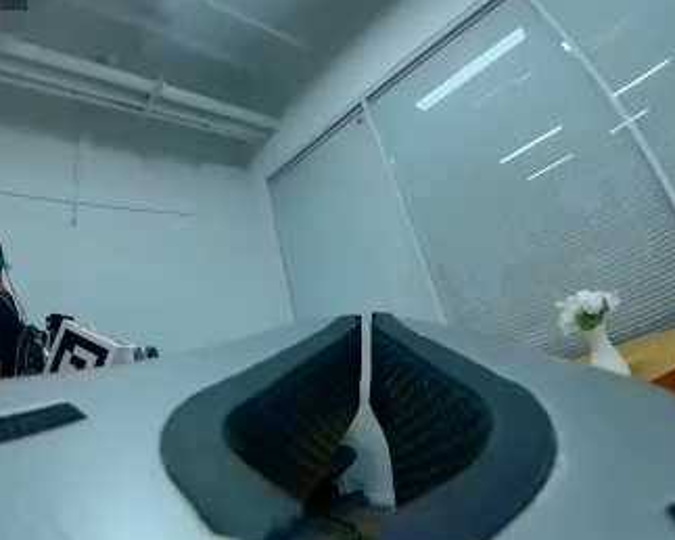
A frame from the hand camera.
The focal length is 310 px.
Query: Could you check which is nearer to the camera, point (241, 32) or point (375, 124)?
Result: It looks like point (375, 124) is nearer.
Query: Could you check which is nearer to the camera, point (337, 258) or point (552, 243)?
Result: It looks like point (552, 243) is nearer.
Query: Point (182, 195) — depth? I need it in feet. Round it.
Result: About 7 feet.
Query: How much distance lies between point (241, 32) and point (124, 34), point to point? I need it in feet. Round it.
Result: roughly 3 feet
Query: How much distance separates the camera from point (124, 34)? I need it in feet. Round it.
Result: Its depth is about 6 feet.
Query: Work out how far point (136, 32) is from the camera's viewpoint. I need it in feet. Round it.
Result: Roughly 6 feet from the viewpoint.
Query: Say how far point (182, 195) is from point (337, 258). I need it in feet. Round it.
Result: I get 4 feet.
